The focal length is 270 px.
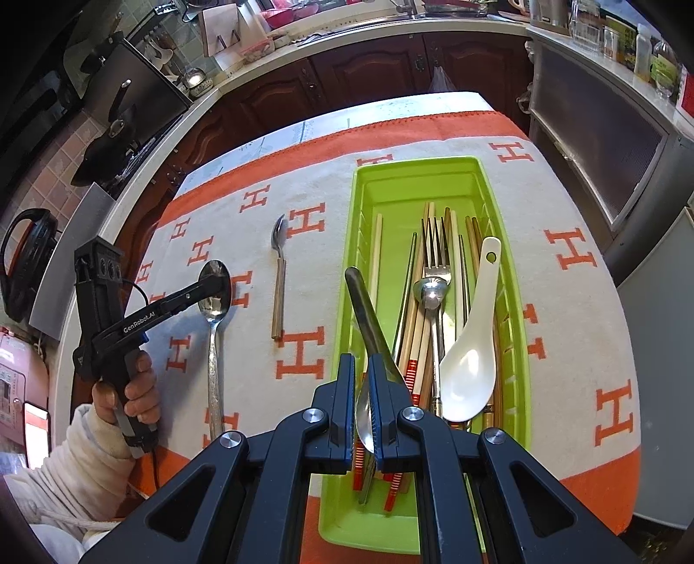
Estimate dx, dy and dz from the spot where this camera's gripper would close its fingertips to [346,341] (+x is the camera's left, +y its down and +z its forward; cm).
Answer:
(0.9, -0.8, 4.5)

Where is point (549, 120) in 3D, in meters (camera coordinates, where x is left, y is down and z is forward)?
(-0.585, -0.548, 0.519)

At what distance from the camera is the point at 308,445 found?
0.230 ft

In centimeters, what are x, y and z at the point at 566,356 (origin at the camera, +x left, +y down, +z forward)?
(-15.9, 4.5, 15.4)

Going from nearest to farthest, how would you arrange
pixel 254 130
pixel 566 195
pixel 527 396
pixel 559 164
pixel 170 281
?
pixel 527 396, pixel 566 195, pixel 170 281, pixel 559 164, pixel 254 130

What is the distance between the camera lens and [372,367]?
11.1 cm

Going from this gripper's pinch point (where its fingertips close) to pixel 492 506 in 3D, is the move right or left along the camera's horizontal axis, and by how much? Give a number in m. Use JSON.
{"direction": "right", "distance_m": 0.033}

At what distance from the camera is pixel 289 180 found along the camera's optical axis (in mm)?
334

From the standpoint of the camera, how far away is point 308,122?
1.372 ft

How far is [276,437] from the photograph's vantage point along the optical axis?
6.7 centimetres

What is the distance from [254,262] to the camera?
0.282 m

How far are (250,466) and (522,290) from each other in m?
0.214

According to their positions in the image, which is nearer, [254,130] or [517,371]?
[517,371]

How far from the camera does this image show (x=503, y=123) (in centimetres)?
28.0

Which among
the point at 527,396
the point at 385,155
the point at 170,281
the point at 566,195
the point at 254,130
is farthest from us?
the point at 254,130

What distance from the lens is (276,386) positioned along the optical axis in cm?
21.2

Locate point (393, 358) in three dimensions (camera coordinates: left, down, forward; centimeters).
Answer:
(-2.5, 4.3, 18.7)

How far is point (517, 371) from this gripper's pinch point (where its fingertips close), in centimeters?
9.5

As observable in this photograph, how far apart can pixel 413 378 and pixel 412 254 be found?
103 millimetres

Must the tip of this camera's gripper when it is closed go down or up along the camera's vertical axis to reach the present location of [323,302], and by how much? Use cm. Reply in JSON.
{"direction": "up", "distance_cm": 3.3}

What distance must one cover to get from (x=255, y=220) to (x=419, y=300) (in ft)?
0.779

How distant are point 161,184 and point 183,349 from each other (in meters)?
0.531

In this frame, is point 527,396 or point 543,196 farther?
point 543,196

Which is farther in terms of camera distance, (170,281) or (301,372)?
(170,281)

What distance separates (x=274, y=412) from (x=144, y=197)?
0.620m

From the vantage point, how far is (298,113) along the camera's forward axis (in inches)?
30.50

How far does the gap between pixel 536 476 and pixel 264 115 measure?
1103 millimetres
